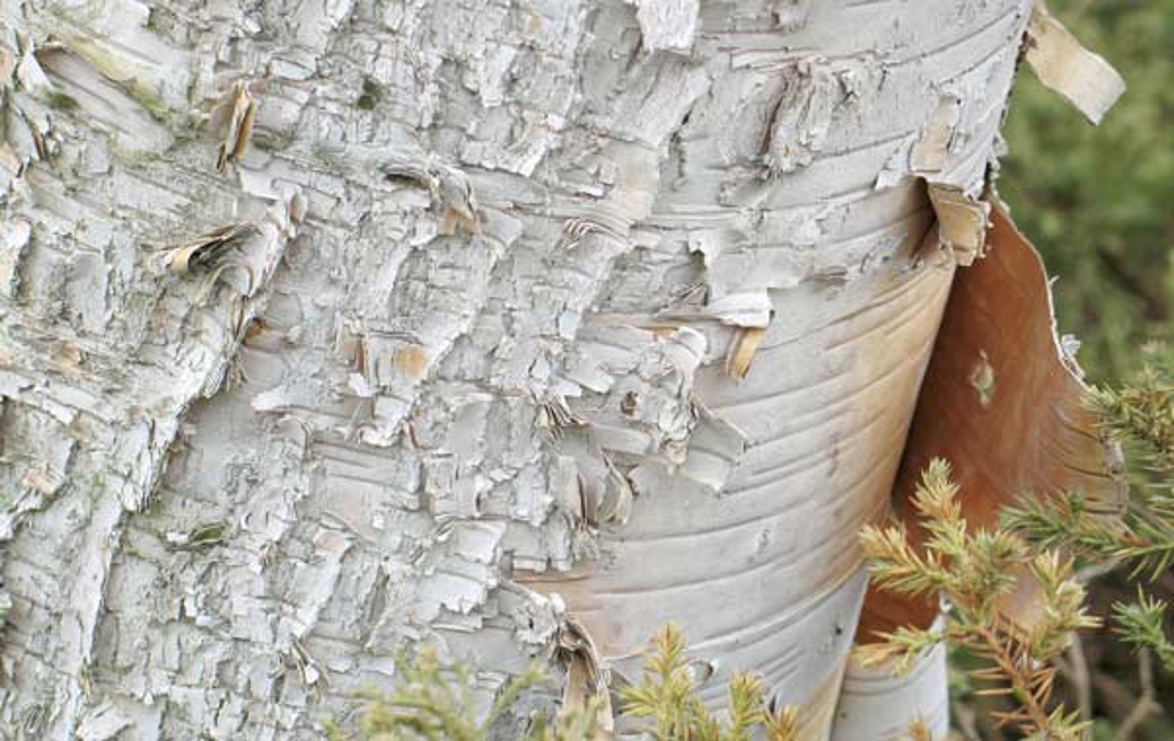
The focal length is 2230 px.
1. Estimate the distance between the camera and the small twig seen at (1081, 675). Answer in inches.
34.7
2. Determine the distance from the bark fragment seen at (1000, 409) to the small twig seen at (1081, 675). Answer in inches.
11.1
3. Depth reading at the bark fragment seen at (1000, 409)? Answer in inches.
24.9
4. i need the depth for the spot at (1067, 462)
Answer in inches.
24.0
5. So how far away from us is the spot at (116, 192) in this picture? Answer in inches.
20.8
